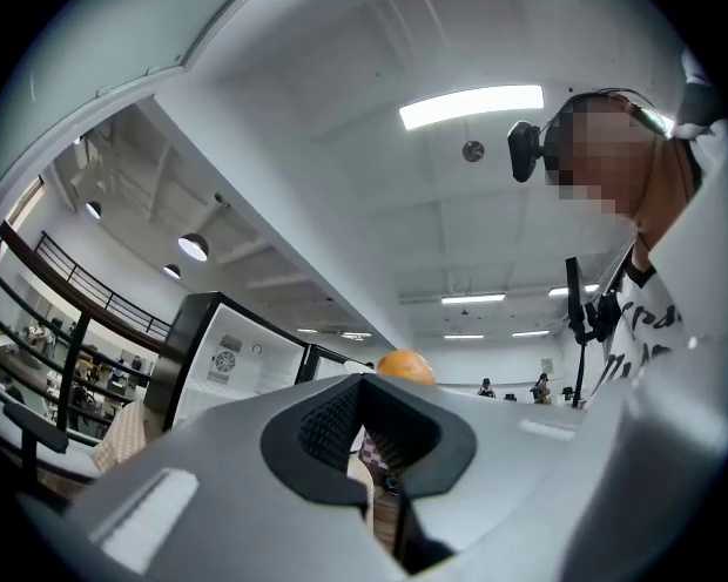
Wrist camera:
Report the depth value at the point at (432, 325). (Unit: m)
5.82
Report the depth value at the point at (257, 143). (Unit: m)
1.21
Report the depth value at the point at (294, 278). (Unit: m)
4.75
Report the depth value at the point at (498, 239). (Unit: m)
2.76
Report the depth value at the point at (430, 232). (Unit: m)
3.05
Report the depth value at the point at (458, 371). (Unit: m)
5.35
